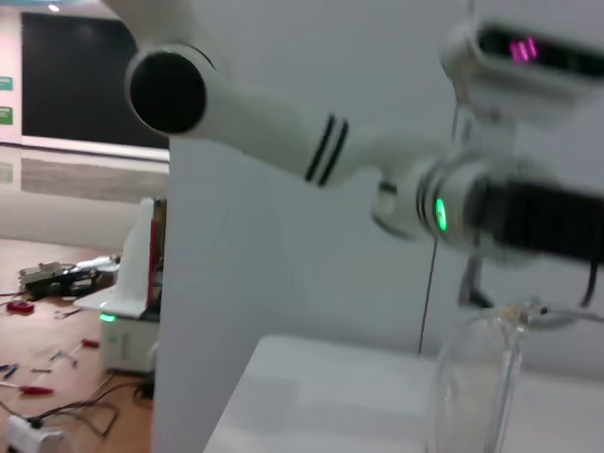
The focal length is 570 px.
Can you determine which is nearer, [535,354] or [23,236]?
[535,354]

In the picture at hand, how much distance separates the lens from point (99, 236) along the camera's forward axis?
400.5 cm

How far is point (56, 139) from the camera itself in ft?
14.35

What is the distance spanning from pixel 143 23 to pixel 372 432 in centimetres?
43.6

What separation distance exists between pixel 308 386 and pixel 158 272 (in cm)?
155.9

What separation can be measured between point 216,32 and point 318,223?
0.930 ft

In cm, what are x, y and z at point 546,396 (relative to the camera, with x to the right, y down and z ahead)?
(30.2, 21.4, 73.1)

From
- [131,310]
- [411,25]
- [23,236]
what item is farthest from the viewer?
[23,236]

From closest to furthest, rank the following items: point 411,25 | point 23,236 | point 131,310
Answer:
point 411,25, point 131,310, point 23,236

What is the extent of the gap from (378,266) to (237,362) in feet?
0.82

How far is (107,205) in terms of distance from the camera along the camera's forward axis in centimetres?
418.9

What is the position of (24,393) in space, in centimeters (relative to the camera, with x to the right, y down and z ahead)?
(-94.0, 54.6, 190.8)

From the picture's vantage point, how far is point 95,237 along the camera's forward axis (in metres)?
4.00

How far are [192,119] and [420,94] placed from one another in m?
0.40

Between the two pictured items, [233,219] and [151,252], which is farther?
[151,252]

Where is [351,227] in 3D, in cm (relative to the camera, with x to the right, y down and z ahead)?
(5.9, 0.0, 77.9)

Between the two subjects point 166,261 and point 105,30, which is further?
point 105,30

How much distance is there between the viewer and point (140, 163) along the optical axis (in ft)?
14.43

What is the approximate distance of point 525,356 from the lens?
79.1 cm

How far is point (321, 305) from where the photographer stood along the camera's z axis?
806 mm

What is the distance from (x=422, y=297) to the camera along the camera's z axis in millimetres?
787

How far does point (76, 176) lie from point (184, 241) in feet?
13.06

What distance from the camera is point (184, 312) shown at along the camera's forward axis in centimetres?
83.4
